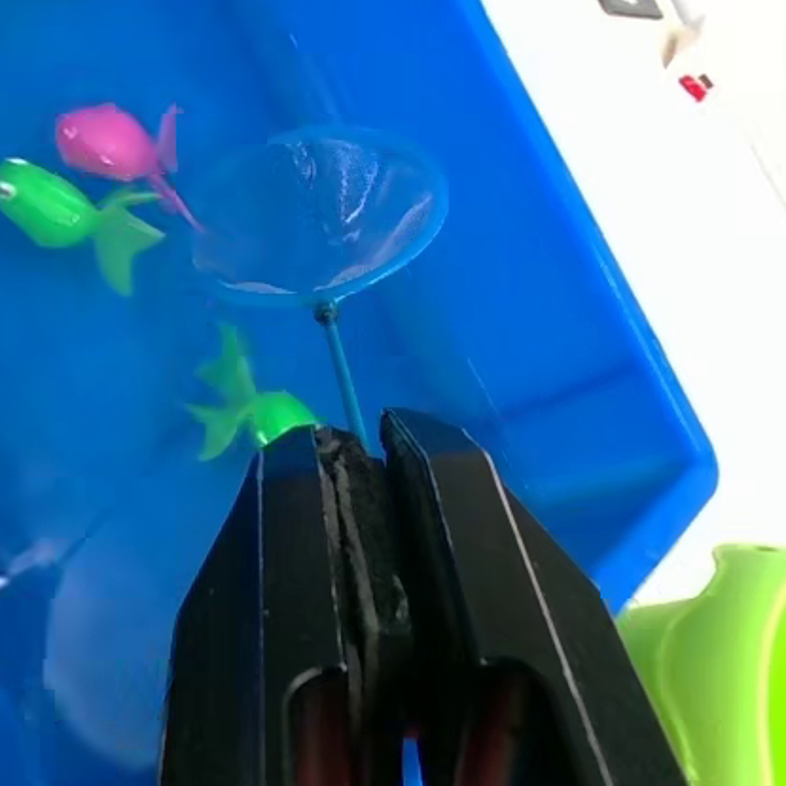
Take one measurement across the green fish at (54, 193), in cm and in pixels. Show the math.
Actual size ≈ 4.2 cm
Opposite edges: (2, 163), (146, 248)
Size in the image = sqrt((146 - 2)^2 + (248 - 163)^2) = 167 px
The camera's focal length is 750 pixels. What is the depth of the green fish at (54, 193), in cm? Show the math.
Depth = focal length * actual size / size in the image = 750 * 4.2 / 167 = 18.9 cm
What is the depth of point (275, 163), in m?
0.200
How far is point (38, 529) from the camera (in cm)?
16.9
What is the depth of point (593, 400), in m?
0.232
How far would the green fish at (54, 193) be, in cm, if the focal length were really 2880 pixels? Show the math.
Depth = focal length * actual size / size in the image = 2880 * 4.2 / 167 = 72.4 cm
